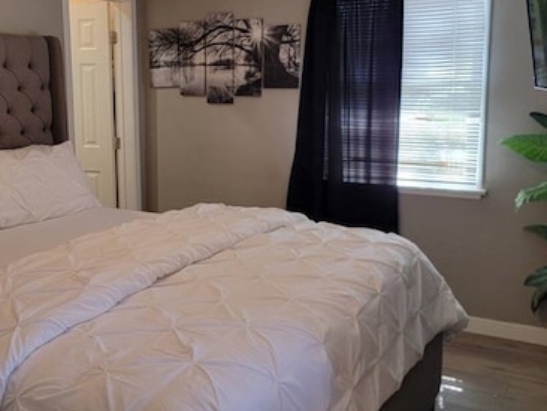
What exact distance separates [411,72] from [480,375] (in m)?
1.66

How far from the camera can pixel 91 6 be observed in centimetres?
418

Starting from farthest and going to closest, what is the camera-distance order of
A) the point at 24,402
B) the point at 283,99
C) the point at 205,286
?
1. the point at 283,99
2. the point at 205,286
3. the point at 24,402

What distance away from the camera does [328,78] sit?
3.74 m

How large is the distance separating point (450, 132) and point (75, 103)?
2593mm

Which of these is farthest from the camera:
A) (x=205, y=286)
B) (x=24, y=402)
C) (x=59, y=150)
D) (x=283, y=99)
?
(x=283, y=99)

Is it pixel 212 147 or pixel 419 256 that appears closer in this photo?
pixel 419 256

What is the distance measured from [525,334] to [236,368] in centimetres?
266

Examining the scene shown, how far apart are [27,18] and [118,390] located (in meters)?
2.66

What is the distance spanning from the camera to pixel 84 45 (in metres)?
4.28

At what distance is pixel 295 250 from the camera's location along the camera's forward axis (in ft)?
7.67

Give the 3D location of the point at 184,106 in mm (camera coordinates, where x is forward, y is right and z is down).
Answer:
(4234, -621, -689)

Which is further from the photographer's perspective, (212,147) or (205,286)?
(212,147)

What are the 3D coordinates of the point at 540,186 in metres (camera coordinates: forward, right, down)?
(3.25, 1.31, -0.10)

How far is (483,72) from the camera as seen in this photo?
347 cm

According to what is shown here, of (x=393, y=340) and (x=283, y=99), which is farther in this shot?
(x=283, y=99)

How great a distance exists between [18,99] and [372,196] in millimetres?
2112

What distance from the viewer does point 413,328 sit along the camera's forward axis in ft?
7.54

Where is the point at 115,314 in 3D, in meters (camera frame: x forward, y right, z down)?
(1.66, -0.43, 0.30)

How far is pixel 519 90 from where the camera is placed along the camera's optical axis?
340 cm

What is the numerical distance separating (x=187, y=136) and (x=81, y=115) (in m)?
0.84

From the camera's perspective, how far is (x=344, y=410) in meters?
1.71

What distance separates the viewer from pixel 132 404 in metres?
1.28
